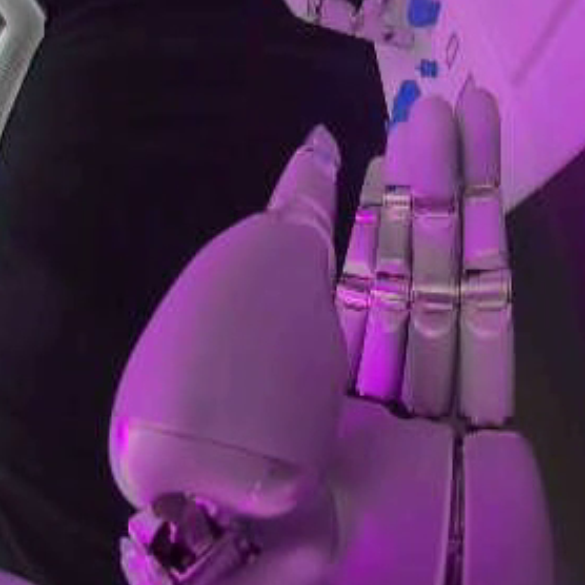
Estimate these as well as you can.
- Range to the surface at (541, 66)? (in cm) No need to be exact. Just the number.
= 9
- Say the depth of the surface at (76, 325). (in cm) No need to be exact. Just the number.
= 70
- How far does the surface at (167, 194) lie from the point of view of this shot? (in cm) No need to be exact. Just the number.
= 74
- From where this photo was taken, how far away is the surface at (91, 83)? (in cm) No need to be exact. Just the number.
= 82
- Depth estimate for the surface at (78, 57), please. (in cm) No need to be exact. Just the number.
= 85
- Range to the surface at (224, 41)? (in cm) No need to be exact. Just the number.
= 80
